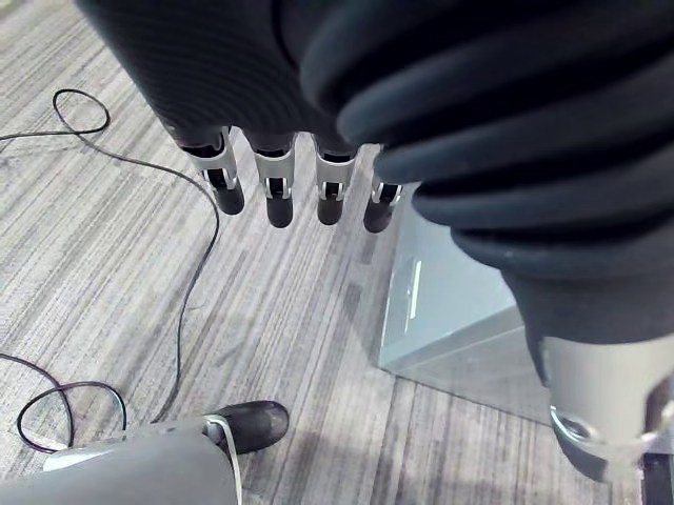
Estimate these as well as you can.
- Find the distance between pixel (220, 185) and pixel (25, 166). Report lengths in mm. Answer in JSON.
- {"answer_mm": 746}
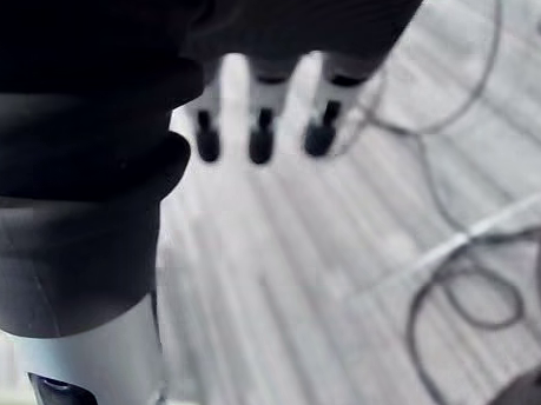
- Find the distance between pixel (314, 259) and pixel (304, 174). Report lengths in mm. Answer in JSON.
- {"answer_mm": 193}
